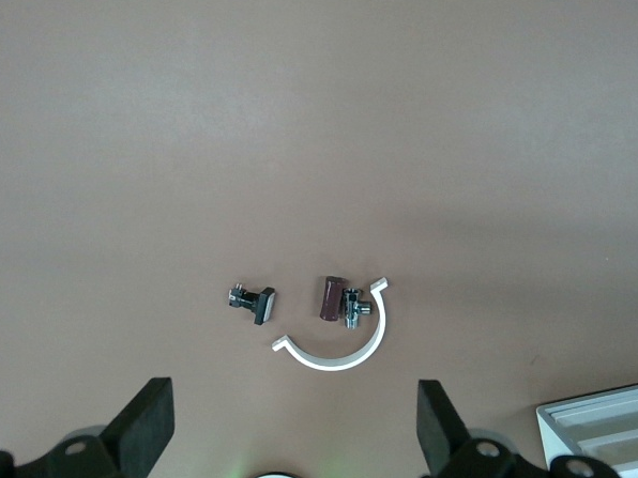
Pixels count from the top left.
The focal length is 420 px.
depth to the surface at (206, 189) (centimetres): 59.9
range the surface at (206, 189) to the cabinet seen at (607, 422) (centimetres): 69.5
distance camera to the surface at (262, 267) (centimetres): 62.0
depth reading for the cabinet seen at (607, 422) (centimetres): 61.7
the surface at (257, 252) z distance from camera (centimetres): 61.5
